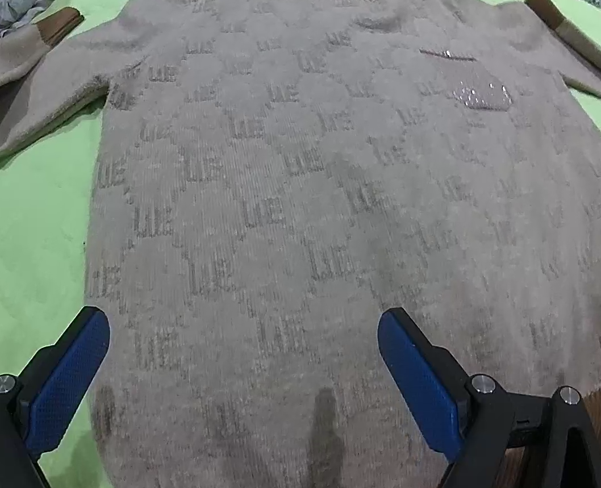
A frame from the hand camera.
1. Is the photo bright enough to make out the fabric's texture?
Yes, it's well lit
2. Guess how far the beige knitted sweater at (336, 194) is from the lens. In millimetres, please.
219
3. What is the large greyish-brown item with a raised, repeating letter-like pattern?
A knitted sweater or top
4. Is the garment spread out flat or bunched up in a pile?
The garment is spread out flat.
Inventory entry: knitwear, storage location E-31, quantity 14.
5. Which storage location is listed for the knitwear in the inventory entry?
The knitwear is listed at storage location E-31.
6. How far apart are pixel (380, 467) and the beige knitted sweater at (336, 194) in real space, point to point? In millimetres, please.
160
